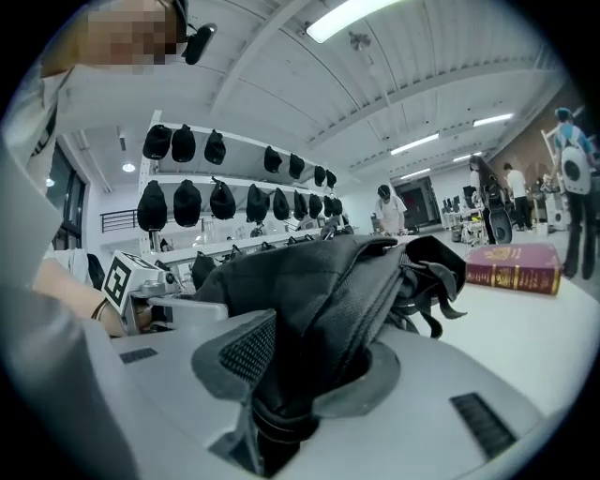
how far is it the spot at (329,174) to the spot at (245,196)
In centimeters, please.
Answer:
116 centimeters.
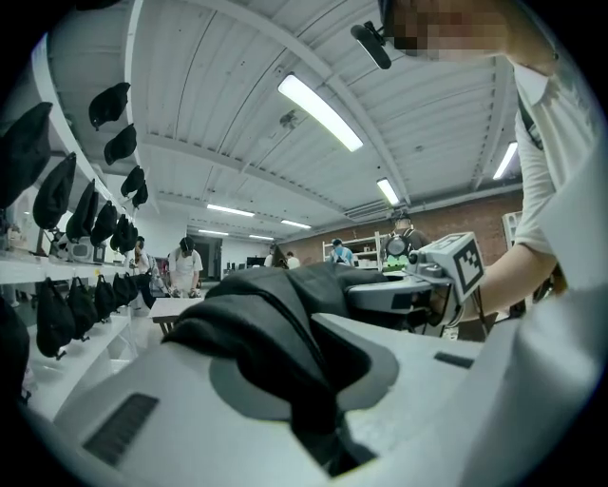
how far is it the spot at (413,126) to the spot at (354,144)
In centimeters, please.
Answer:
105 centimeters.
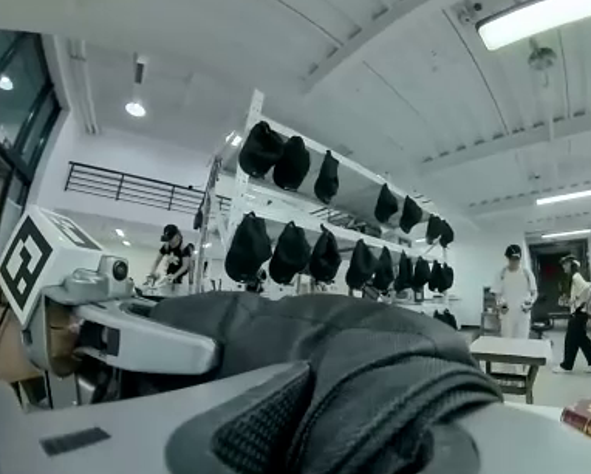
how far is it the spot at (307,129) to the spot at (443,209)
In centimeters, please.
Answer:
315 centimeters.
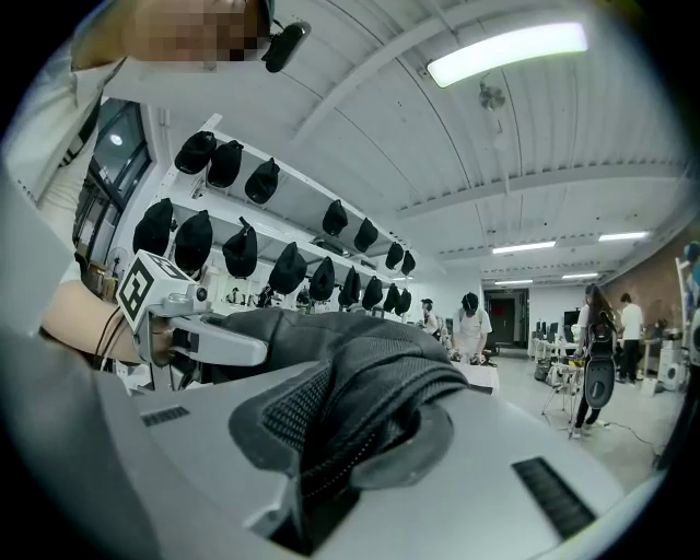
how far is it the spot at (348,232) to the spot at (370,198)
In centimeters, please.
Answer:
136 centimeters.
